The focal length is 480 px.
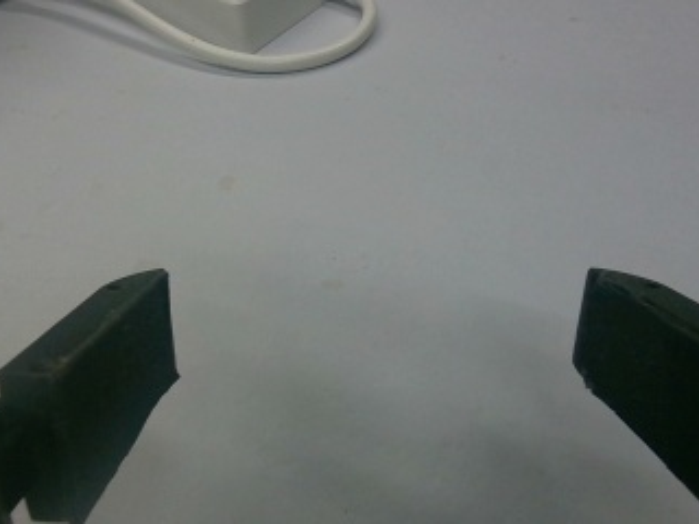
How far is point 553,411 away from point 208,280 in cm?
10.1

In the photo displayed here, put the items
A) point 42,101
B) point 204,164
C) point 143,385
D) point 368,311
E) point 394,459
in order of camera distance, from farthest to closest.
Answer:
point 42,101 → point 204,164 → point 368,311 → point 394,459 → point 143,385

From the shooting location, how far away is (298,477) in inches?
4.29

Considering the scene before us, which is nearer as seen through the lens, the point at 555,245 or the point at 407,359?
the point at 407,359

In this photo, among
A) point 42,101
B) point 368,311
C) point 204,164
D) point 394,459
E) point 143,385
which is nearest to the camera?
point 143,385

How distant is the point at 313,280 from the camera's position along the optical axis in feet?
0.466

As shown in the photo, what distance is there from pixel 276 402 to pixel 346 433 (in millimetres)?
19

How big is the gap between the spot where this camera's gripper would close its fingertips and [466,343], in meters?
0.036

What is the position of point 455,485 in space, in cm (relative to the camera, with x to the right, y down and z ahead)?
(2.4, 5.1, 10.8)

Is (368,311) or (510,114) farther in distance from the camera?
(510,114)

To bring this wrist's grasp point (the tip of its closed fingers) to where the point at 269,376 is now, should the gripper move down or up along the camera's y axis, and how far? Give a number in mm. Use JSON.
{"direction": "down", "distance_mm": 24}

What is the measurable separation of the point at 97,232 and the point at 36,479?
0.365ft

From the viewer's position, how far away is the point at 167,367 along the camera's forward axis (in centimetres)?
8.8

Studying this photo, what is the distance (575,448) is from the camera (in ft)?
0.370

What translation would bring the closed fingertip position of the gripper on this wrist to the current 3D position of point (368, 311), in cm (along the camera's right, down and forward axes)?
(0.1, 0.8, 2.3)

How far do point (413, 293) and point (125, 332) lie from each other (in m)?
0.085

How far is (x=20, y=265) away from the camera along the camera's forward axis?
146 millimetres

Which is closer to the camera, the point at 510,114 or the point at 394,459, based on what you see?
the point at 394,459

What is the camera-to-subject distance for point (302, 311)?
13.6 cm

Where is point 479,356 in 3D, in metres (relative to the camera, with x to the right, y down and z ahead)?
(0.034, 0.025, 0.127)

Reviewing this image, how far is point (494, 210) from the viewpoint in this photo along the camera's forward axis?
0.158m

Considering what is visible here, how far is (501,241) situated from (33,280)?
14.6cm

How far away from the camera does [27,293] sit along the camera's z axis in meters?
0.140

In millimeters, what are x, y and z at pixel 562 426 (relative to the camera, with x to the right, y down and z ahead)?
(51, 40, 116)

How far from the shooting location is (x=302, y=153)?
0.176 meters

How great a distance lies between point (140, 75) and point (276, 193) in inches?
4.01

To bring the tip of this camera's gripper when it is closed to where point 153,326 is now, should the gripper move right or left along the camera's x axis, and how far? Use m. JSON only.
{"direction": "left", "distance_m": 0.038}
